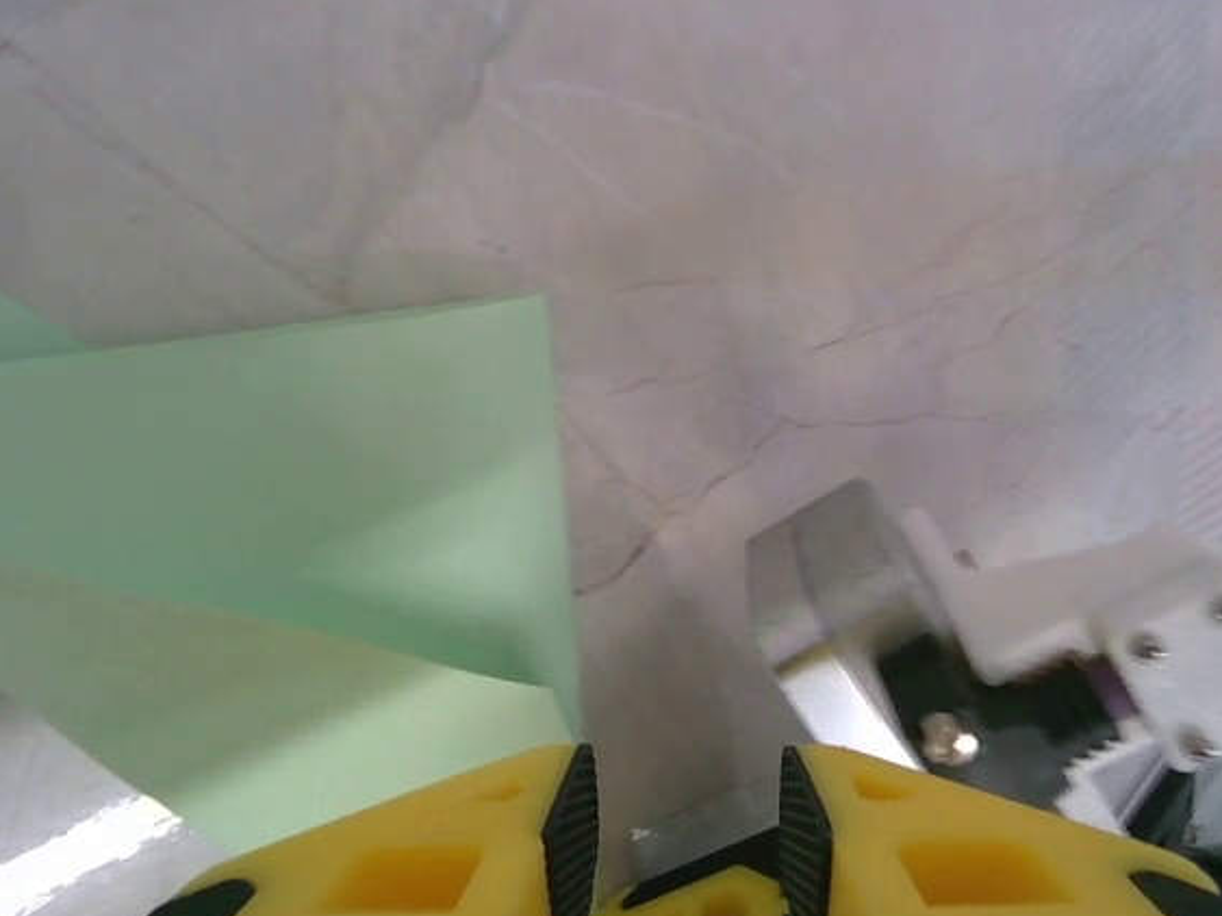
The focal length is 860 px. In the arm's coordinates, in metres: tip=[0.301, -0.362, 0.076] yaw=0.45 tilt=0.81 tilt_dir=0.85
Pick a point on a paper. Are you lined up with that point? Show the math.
Paper: at (283, 506)
Going straight down, the gripper lands at: (430, 647)
Error right in the picture: about -0.020 m
Error up in the picture: about 0.027 m
Picture right, in the arm's axes = (cos(yaw), sin(yaw)) = (cos(0.45), sin(0.45)) = (0.900, 0.435)
Picture up, in the arm's axes = (-sin(yaw), cos(yaw)) = (-0.435, 0.900)
Move = error right * picture right + error up * picture up = -0.020 * (0.900, 0.435) + 0.027 * (-0.435, 0.900) = (-0.030, 0.016) m
Goal = tip + move = (0.301, -0.362) + (-0.030, 0.016) = (0.271, -0.346) m
Length of the move = sqrt((-0.030)^2 + 0.016^2) = 0.034 m
Lined up (within 0.02 m)? 0.034 >= 0.02, so no
